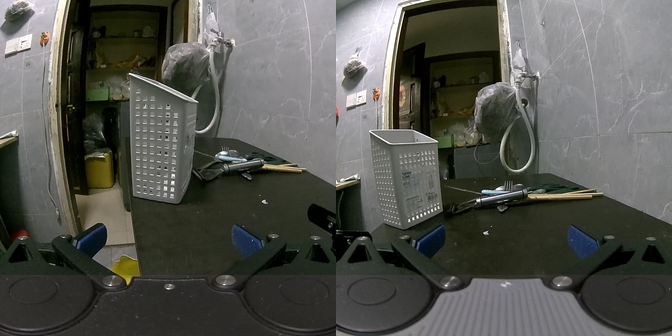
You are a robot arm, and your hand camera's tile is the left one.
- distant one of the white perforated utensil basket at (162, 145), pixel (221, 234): the white perforated utensil basket at (162, 145)
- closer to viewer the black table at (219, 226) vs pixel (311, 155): the black table at (219, 226)
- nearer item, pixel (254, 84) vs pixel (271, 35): pixel (271, 35)
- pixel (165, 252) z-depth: 18 cm
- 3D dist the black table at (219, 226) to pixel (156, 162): 12 cm
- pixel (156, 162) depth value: 26 cm
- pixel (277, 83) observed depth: 56 cm
